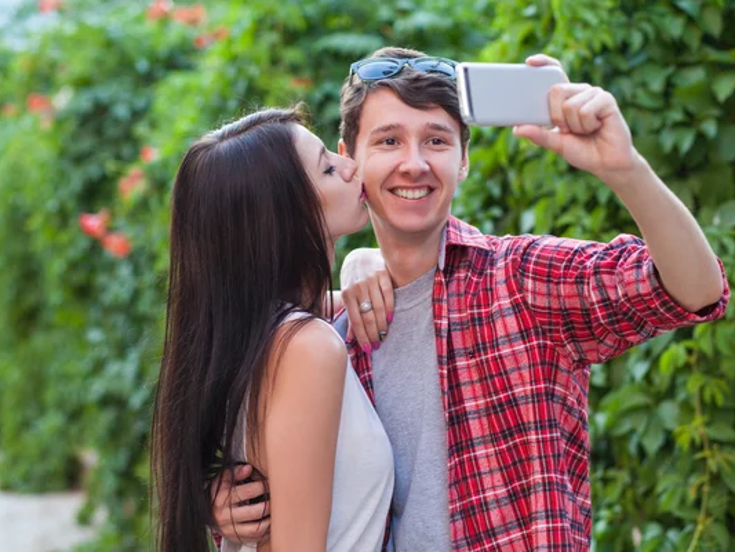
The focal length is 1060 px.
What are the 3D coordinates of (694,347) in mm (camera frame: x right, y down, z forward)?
(832, 181, 2711)

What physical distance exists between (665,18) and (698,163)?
15.7 inches

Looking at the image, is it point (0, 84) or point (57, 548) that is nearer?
point (57, 548)

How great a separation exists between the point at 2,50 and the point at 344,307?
10048mm

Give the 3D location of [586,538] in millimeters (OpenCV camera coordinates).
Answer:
(407, 487, 1973)

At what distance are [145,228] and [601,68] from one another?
294cm

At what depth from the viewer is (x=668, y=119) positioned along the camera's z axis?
285cm

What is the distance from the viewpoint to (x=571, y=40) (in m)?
2.87

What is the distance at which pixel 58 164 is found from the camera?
6059mm

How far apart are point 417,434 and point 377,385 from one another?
0.14m

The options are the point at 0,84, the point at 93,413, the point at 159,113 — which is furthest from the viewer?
the point at 0,84

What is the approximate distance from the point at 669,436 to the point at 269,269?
1.36m

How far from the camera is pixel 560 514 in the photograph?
1.90m

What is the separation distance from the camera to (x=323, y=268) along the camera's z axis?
209 cm

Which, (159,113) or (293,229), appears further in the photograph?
(159,113)

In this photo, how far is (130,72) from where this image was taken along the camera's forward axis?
19.2ft

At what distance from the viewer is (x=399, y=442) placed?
2.06 metres

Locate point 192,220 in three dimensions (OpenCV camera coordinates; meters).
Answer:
(-0.34, -0.11, 2.04)

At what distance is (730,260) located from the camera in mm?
2689

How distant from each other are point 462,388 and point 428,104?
1.84ft

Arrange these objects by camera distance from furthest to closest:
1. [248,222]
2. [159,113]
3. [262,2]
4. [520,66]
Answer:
[159,113]
[262,2]
[248,222]
[520,66]

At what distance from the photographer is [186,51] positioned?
5.84 metres
